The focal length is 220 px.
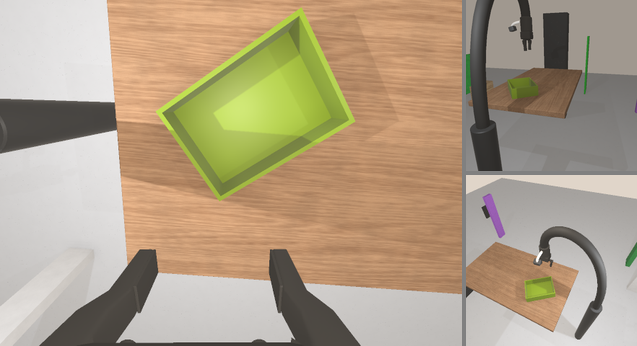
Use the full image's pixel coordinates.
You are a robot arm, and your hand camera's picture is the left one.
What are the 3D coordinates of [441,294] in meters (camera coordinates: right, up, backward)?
(1.468, -0.843, -1.542)

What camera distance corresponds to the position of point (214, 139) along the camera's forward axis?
1.177 feet

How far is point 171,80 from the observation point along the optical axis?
1.105 feet

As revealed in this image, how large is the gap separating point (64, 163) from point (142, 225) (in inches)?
48.59

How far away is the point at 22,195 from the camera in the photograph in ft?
4.528

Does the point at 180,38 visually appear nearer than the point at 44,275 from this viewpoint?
Yes

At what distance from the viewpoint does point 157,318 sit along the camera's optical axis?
1.653 meters

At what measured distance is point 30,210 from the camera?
1410 millimetres

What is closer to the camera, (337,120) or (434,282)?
(337,120)

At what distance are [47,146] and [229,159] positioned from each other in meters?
1.413

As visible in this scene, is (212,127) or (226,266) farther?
(226,266)

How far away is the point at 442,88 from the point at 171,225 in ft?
1.608

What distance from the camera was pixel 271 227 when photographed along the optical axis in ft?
1.335

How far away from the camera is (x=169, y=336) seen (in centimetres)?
170.3

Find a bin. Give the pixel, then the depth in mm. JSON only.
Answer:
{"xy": [258, 108], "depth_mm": 344}

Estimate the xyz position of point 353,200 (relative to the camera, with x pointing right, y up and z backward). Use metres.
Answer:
(0.215, -0.048, -0.389)

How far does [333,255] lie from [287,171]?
0.193m

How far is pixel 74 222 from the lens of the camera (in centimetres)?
142.9
